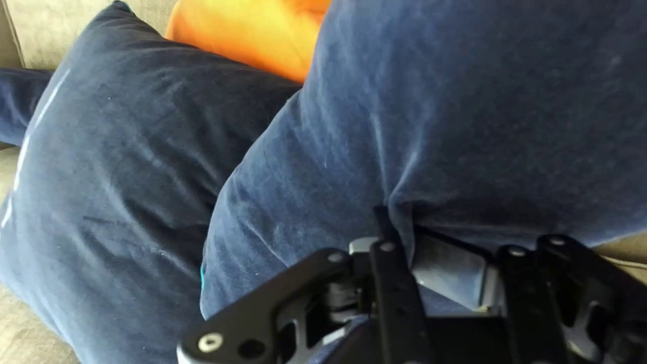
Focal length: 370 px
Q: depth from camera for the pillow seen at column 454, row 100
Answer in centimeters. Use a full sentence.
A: The pillow seen at column 454, row 100 lies at roughly 11.6 cm from the camera.
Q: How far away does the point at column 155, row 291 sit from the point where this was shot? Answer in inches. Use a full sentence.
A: The distance between the lens and the point at column 155, row 291 is 14.9 in.
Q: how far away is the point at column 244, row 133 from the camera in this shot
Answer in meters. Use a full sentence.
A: The distance from the camera to the point at column 244, row 133 is 0.349 m.
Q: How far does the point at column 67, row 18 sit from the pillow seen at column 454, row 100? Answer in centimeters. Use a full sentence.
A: From the pillow seen at column 454, row 100 to the point at column 67, row 18 it is 91.7 cm.
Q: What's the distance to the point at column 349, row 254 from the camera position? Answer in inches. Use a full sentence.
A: Along the camera's viewing axis, the point at column 349, row 254 is 4.9 in out.
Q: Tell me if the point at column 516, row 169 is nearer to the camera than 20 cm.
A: Yes
